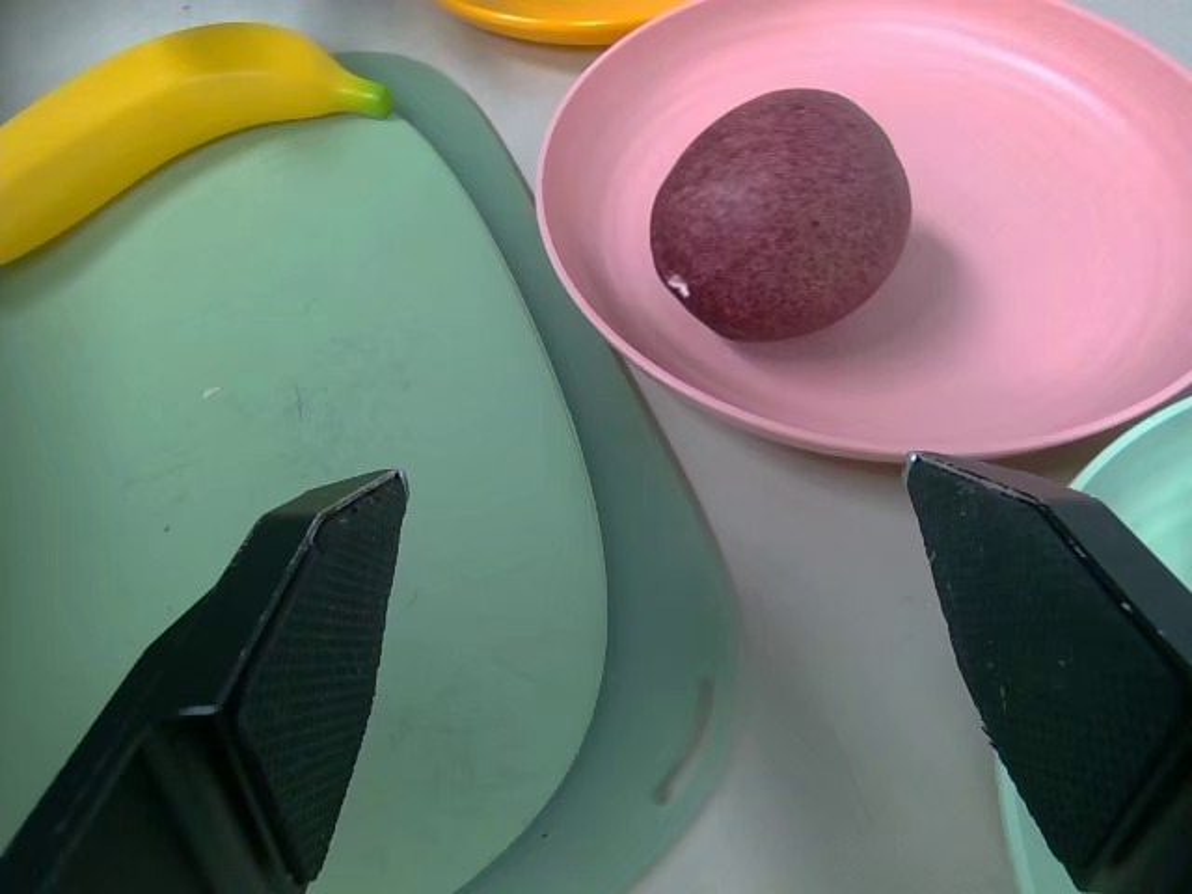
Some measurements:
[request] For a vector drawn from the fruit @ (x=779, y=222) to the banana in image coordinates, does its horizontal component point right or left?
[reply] Left.
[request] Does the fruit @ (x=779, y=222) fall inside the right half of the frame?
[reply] Yes.
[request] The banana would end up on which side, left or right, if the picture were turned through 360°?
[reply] Left.
